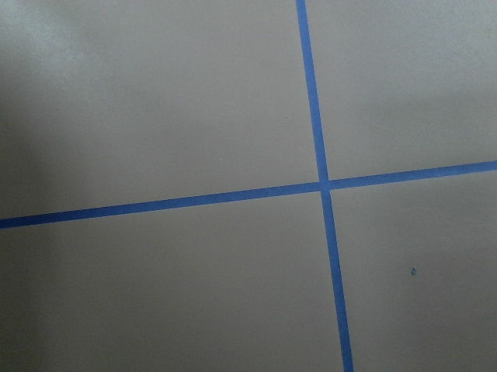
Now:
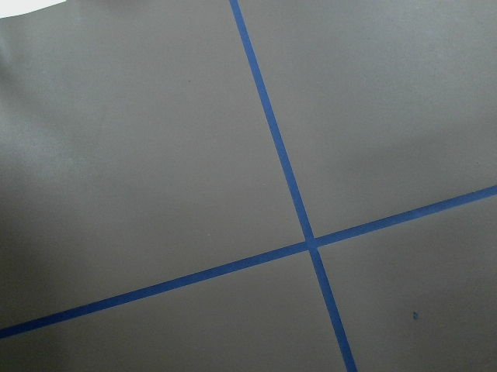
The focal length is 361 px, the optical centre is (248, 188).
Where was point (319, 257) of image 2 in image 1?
[330, 200]
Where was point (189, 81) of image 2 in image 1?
out of view
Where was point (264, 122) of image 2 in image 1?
[298, 48]
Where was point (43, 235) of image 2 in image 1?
[46, 131]
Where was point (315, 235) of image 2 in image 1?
[330, 178]
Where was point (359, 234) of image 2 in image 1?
[375, 183]
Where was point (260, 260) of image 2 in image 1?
[269, 193]
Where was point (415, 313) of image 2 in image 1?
[414, 269]
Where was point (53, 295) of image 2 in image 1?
[52, 194]
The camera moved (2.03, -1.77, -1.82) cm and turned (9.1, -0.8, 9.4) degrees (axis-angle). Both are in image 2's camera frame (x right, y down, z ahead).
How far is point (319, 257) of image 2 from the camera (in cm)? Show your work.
In image 1: (330, 200)
Lens distortion: small
With the camera's turn undone = (330, 200) rotated by (-9.1, 0.8, -9.4) degrees = (342, 244)
Parallax in x = 342 - 319 = 23 px
Pixels from centre = 342 - 248 = 94 px
Depth = (focal length * move right - pixels from centre * move ahead) / parallax = (361 * 2.03 - 94 * (-1.82)) / 23 = (732.83 - (-171.08)) / 23 = 903.91 / 23 = 39.3 cm
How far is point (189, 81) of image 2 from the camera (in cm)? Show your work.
In image 1: out of view, so can't triangulate
Depth by eye: about 44.3 cm
